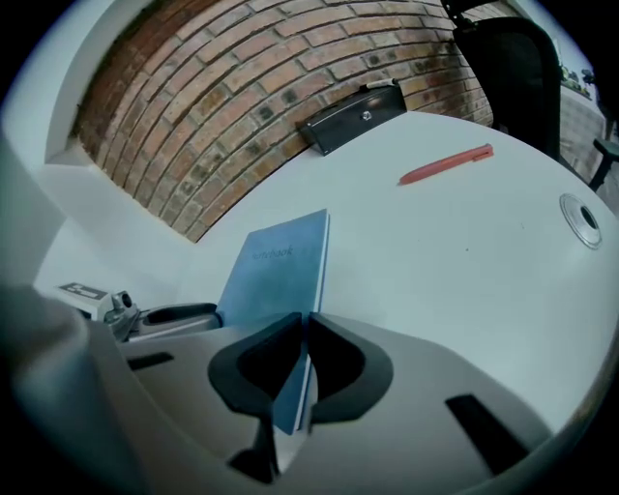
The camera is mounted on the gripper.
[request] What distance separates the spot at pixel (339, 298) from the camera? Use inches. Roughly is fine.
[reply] about 4 in
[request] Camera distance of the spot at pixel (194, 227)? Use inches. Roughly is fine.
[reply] about 18 in
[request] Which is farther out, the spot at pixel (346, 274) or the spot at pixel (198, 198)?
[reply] the spot at pixel (198, 198)
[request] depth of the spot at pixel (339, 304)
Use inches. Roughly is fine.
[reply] about 4 in
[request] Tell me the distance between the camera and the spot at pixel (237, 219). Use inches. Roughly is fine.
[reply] about 14 in
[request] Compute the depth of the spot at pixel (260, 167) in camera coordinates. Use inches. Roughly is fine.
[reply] about 16 in
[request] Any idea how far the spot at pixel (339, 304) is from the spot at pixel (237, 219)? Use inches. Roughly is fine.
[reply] about 13 in
